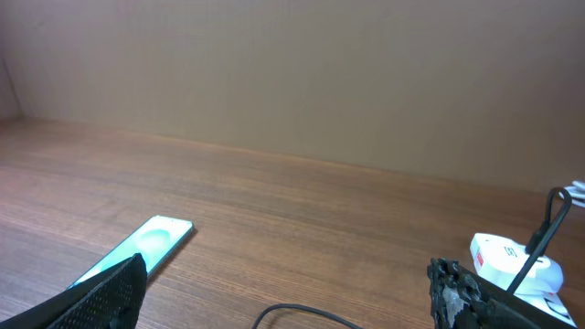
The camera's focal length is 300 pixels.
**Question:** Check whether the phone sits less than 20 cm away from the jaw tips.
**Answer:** no

